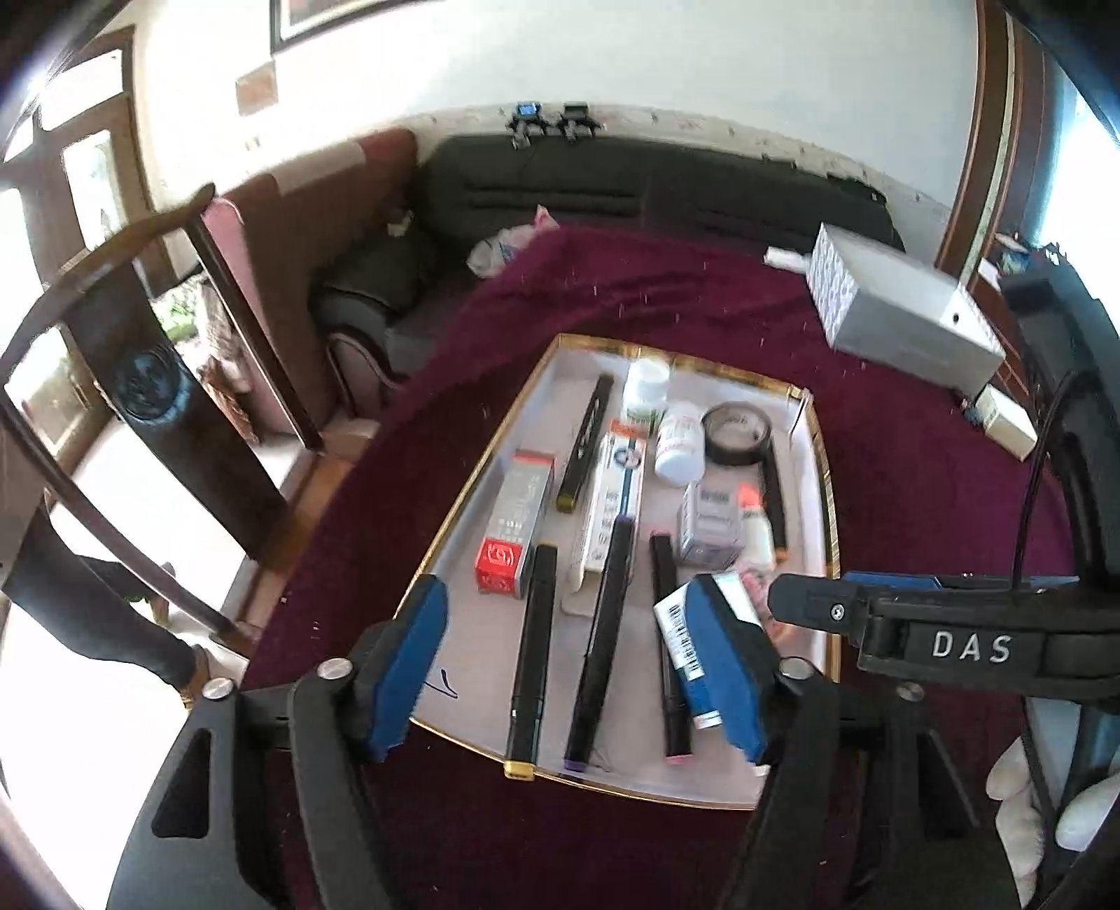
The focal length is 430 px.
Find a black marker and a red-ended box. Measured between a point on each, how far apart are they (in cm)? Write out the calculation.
Black marker: pixel (526, 705), depth ~ 17.5 cm
Red-ended box: pixel (503, 557), depth ~ 23.4 cm
Gap across the image ~ 6.2 cm
Depth gap = 23.4 - 17.5 = 5.9 cm
Straight-line distance = sqrt(gap across the image**2 + depth gap**2) = sqrt(6.2**2 + 5.9**2) = 8.6 cm
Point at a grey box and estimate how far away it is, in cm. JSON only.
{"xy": [888, 308], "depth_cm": 36.4}
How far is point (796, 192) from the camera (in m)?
0.995
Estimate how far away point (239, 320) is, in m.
0.743
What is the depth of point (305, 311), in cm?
101.3
